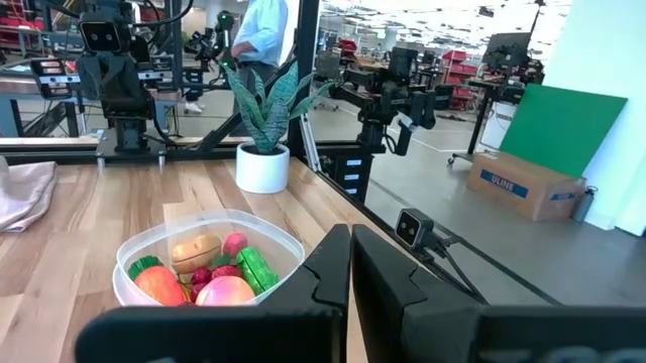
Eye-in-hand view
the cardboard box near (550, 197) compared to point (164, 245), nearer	point (164, 245)
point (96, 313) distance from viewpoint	316 millimeters
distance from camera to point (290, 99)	578 millimeters
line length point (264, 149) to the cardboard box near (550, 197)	2752 millimeters
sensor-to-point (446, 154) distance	4051 millimeters
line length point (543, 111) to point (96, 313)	3413 millimeters
